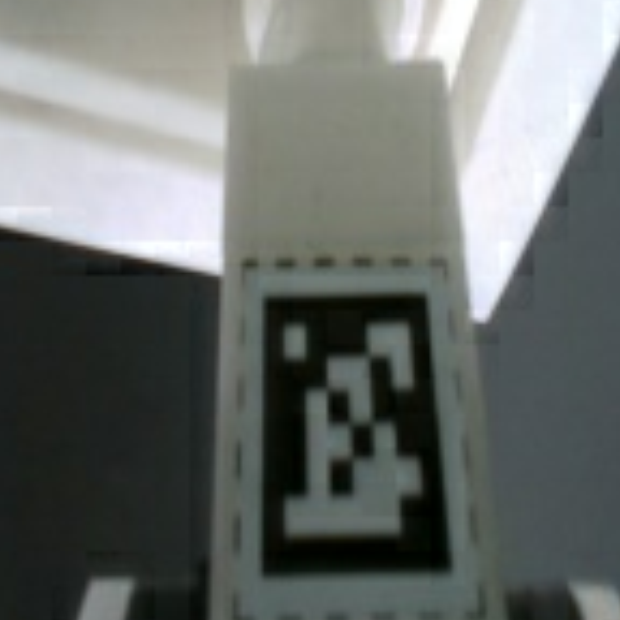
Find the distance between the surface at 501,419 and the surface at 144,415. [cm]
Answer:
About 12.8 centimetres
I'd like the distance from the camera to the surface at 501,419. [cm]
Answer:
About 24.7 centimetres
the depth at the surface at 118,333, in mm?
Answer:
About 217 millimetres
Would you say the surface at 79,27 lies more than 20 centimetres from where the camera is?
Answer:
Nope
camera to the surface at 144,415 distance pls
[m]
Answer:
About 0.240 metres
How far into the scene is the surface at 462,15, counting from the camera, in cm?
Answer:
About 12.9 centimetres
